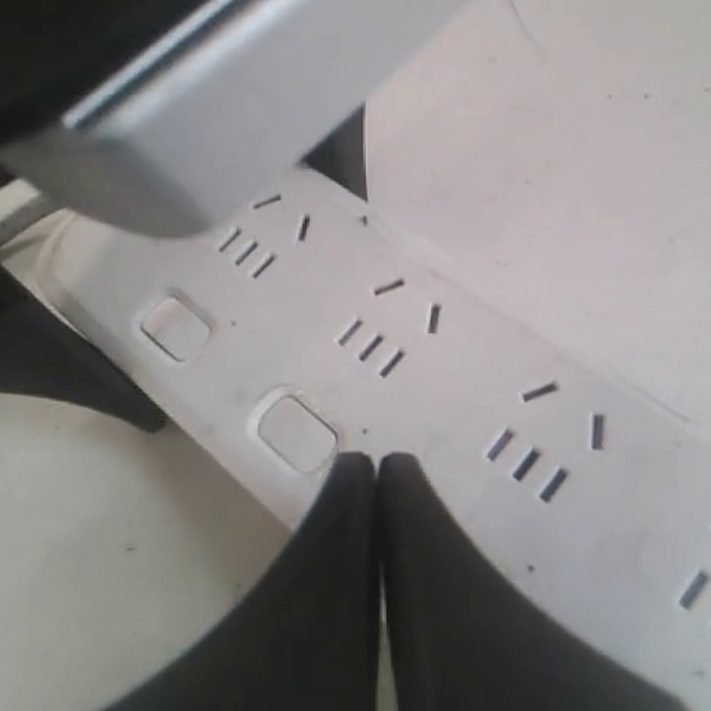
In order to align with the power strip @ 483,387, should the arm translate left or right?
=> right
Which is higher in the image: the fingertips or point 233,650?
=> the fingertips
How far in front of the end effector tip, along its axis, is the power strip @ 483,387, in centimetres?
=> 2.1
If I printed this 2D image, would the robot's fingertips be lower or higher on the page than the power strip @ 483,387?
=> lower
